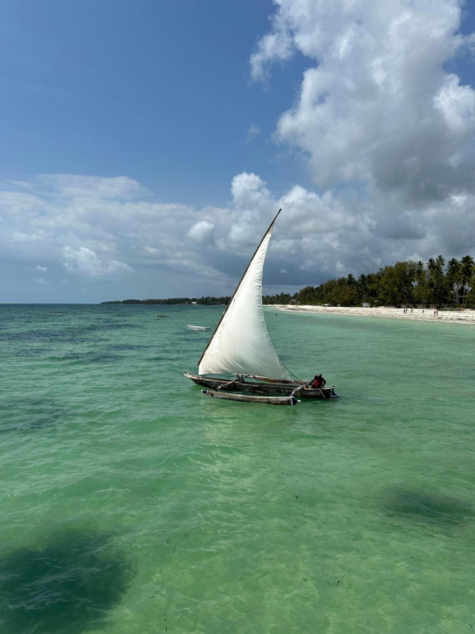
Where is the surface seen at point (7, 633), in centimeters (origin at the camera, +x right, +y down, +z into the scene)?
(-449, 619, 727)

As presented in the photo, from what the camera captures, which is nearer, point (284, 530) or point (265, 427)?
point (284, 530)

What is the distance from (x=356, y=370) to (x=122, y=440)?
24.9 m

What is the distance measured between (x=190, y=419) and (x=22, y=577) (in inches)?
474

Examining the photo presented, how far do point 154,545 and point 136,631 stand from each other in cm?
237

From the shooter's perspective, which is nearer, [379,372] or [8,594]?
[8,594]

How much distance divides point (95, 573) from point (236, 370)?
16797mm

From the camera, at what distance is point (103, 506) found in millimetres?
11594

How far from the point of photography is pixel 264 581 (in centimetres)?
858

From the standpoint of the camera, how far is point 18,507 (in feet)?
37.8

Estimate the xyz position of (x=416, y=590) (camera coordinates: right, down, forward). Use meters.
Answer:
(4.01, 6.11, 8.30)

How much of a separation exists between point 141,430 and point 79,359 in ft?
85.1

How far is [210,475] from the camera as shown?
13758 mm

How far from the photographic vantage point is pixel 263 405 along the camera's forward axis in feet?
75.5

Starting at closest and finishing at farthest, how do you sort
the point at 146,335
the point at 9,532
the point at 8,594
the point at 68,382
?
the point at 8,594 < the point at 9,532 < the point at 68,382 < the point at 146,335

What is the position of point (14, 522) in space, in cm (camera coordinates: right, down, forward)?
(-644, 593, 1071)

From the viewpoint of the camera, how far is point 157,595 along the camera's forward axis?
8219mm

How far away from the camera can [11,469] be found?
14.2 meters

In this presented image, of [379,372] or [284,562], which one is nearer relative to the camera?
[284,562]

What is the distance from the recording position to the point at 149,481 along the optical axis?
43.2 feet

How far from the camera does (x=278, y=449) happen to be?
1625cm

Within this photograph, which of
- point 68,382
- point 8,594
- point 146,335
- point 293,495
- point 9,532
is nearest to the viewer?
point 8,594

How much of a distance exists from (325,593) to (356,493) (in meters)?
4.64
